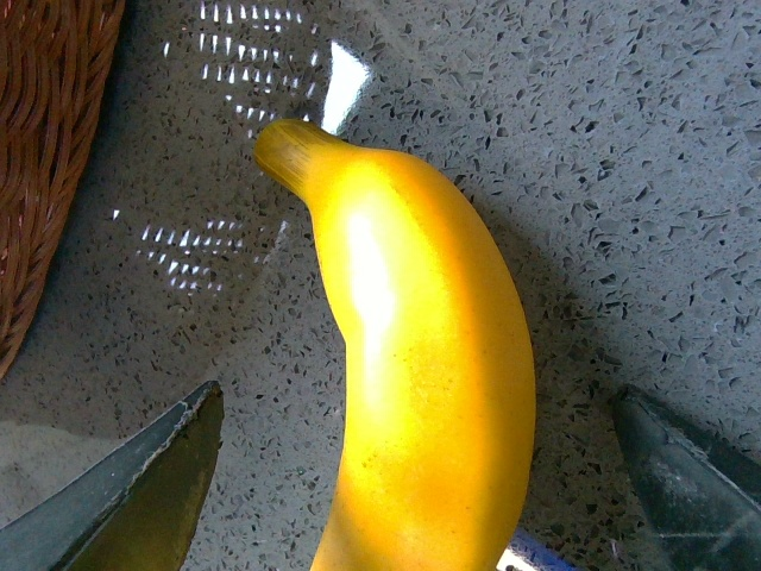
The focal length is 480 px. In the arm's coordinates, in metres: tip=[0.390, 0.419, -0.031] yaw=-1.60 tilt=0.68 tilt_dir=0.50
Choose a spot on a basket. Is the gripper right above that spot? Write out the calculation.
Basket: pixel (56, 42)
Spot straight below the gripper: (417, 396)
Offset right in the image ≈ -0.104 m
Offset up in the image ≈ 0.092 m
Image right, in the arm's axes = (cos(yaw), sin(yaw)) = (cos(-1.60), sin(-1.60)) = (-0.029, -1.000)
Image up, in the arm's axes = (-sin(yaw), cos(yaw)) = (1.000, -0.029)
Move = offset right * image right + offset up * image up = -0.104 * (-0.029, -1.000) + 0.092 * (1.000, -0.029) = (0.095, 0.101) m
Target = tip + move = (0.390, 0.419) + (0.095, 0.101) = (0.485, 0.520) m
Distance to move = sqrt(0.095^2 + 0.101^2) = 0.139 m
Lined up (within 0.02 m)? 0.139 >= 0.02, so no
